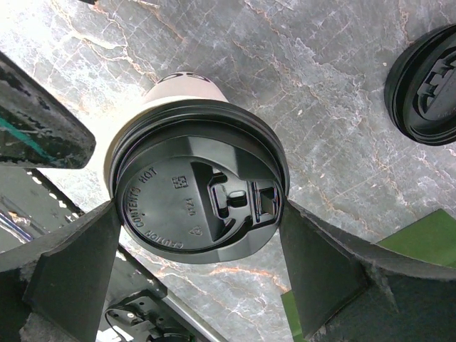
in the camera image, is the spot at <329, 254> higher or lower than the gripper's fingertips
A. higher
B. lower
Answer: B. lower
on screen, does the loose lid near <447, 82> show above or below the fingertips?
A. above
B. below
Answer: A. above
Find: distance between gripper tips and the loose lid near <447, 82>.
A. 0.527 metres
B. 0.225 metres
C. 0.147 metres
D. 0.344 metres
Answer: B. 0.225 metres
